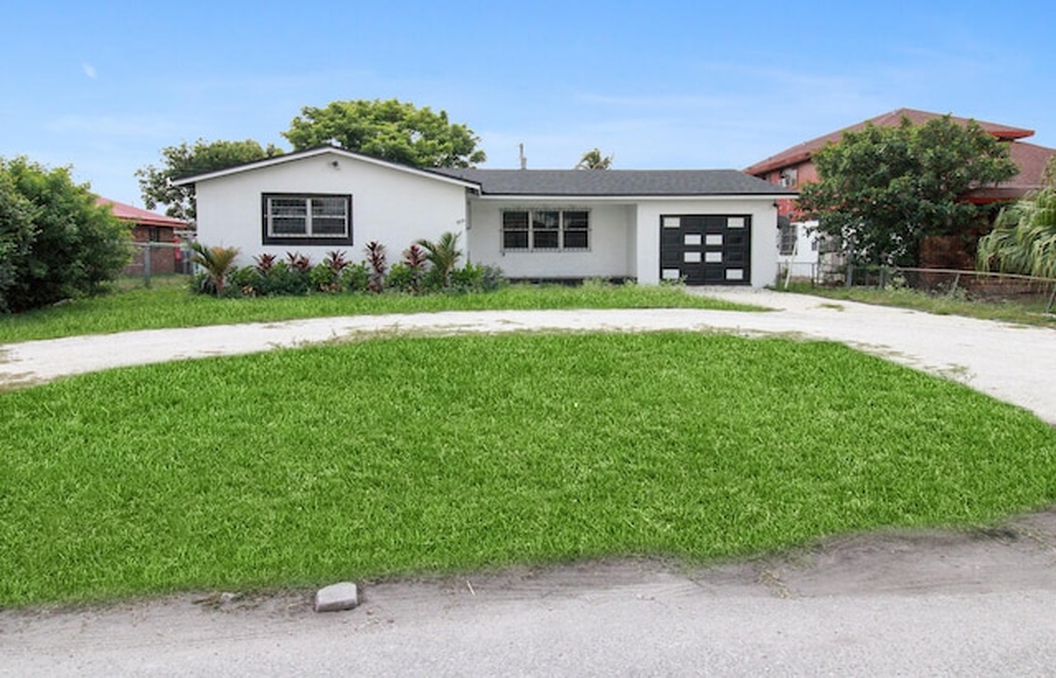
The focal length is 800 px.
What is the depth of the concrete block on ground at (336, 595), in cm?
382.8
